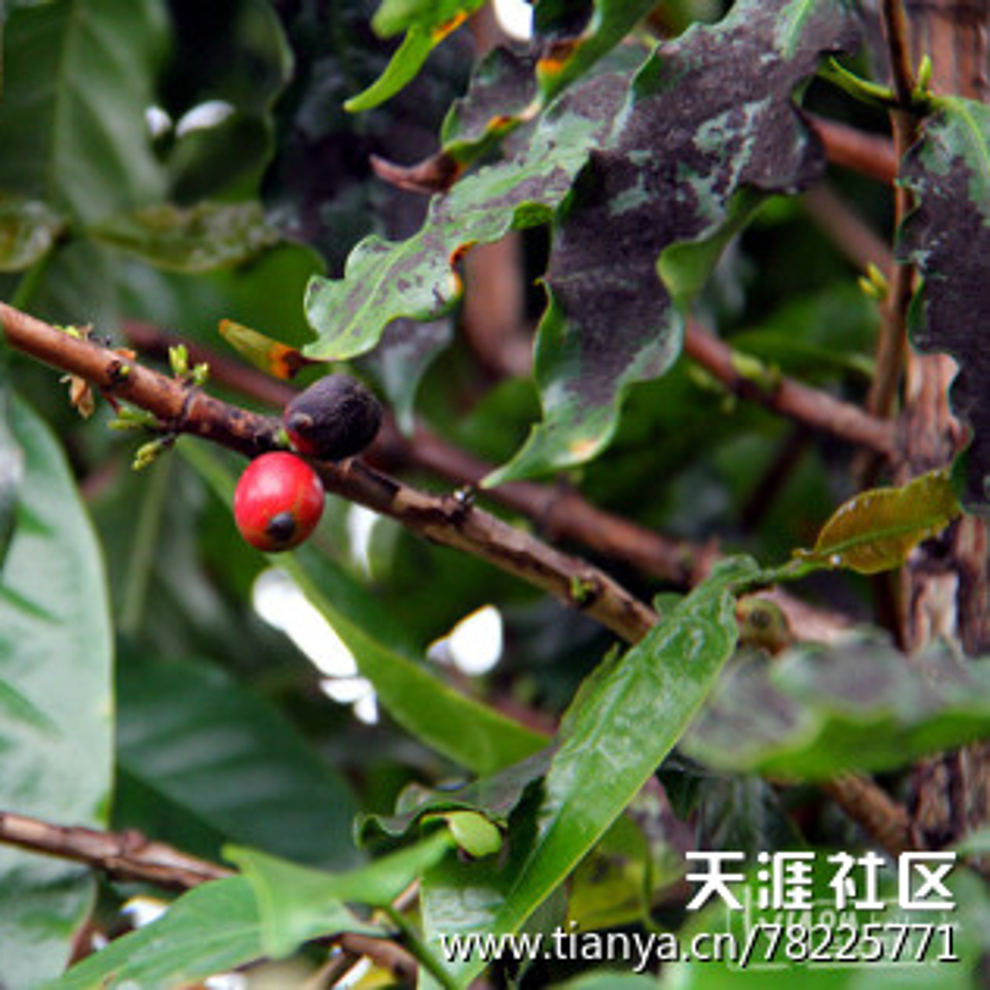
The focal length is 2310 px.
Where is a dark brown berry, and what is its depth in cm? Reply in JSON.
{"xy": [333, 418], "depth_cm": 36.1}
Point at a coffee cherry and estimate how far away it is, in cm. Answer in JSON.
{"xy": [277, 502], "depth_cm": 36.5}
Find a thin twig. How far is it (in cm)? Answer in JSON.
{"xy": [336, 474], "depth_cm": 37.2}
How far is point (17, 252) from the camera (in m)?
0.501
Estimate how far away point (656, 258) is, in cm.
36.5
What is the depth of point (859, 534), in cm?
38.6
